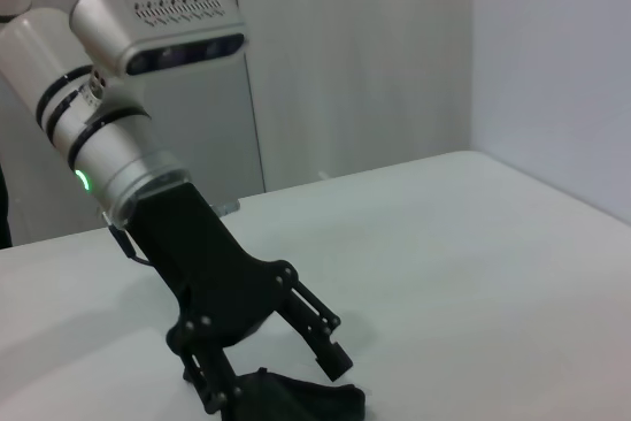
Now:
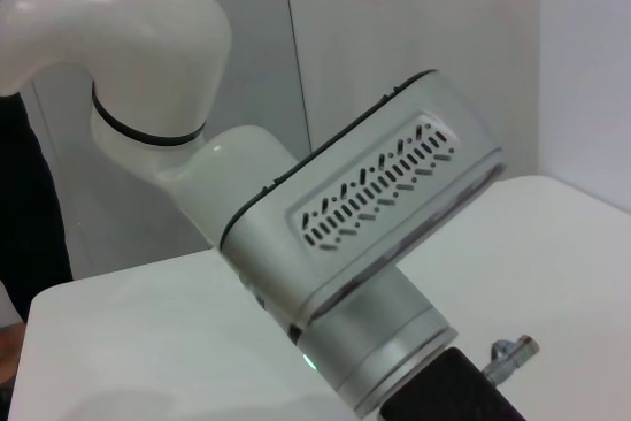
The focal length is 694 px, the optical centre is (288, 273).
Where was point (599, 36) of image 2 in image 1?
[527, 14]
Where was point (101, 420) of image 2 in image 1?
[29, 384]
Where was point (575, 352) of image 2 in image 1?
[493, 316]
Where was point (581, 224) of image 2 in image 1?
[506, 198]
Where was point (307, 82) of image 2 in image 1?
[253, 59]
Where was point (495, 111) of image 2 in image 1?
[433, 90]
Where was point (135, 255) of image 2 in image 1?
[76, 232]
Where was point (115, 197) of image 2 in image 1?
[55, 172]
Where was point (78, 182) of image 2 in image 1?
[16, 156]
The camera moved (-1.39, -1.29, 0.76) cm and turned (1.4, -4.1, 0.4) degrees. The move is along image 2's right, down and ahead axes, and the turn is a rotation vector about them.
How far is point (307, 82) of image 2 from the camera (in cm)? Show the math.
In image 1: (253, 59)
Lens distortion: small
With the camera's turn undone = (253, 59) rotated by (-1.4, 4.1, -0.4) degrees = (301, 78)
Shift in x = 301 - 307 = -6 px, too small to triangulate
Depth by eye ≈ 205.1 cm
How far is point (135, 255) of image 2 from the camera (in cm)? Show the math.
In image 1: (76, 232)
Lens distortion: small
With the camera's turn undone = (76, 232) rotated by (-1.4, 4.1, -0.4) degrees = (129, 251)
Shift in x = 129 - 135 = -6 px, too small to triangulate
Depth by eye ≈ 213.6 cm
